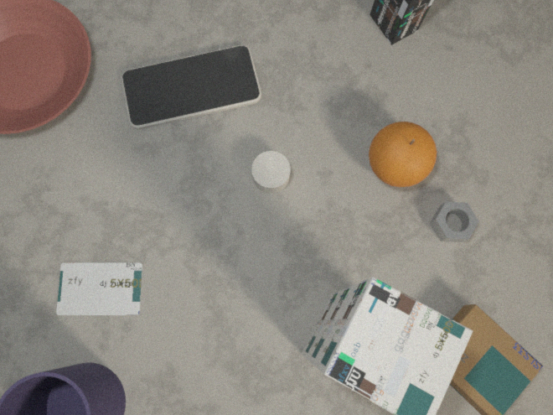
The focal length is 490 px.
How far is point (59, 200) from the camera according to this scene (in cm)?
52.7

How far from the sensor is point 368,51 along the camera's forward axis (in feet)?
1.886

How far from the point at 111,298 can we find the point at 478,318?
367 mm

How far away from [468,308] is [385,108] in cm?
23.2

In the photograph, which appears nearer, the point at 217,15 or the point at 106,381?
the point at 106,381

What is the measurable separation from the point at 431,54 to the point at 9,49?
49.1cm

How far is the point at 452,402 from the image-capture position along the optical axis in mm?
489

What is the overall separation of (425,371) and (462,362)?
7.66 inches

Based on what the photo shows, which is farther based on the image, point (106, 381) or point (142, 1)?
point (142, 1)

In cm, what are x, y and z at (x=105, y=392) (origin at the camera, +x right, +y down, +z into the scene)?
(-15.3, 16.6, 43.5)

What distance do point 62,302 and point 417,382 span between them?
1.207 feet

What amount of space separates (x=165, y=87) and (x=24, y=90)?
0.532 ft

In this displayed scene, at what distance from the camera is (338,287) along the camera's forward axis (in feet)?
1.680

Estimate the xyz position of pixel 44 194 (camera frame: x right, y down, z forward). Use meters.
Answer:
(-0.253, -0.014, 0.528)

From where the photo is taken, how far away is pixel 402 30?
21.84 inches

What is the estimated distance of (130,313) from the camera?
50.1 cm

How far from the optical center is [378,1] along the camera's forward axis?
55.3 centimetres

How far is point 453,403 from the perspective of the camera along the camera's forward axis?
1.603ft

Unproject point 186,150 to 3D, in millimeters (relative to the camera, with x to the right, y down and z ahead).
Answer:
(-100, -64, 543)

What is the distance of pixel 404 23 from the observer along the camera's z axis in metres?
0.540
